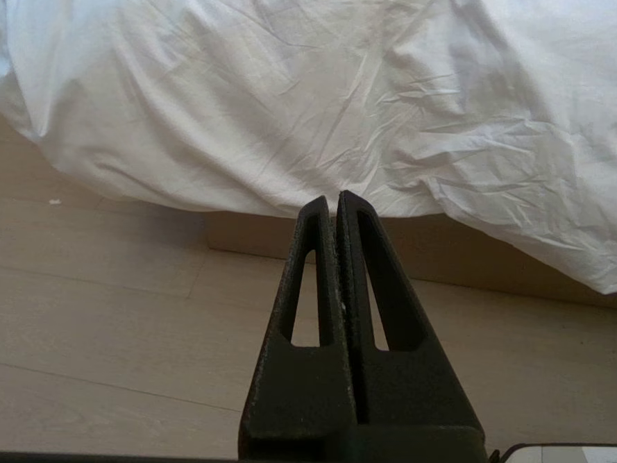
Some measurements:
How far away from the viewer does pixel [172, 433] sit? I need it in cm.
About 72.7 centimetres
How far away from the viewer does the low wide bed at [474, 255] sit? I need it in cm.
About 86.0 centimetres
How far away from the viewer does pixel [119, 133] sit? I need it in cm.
About 59.8 centimetres
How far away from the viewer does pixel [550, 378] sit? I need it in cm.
About 80.5 centimetres
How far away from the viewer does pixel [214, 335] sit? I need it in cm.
About 85.0 centimetres
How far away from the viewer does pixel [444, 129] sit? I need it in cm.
About 54.1 centimetres
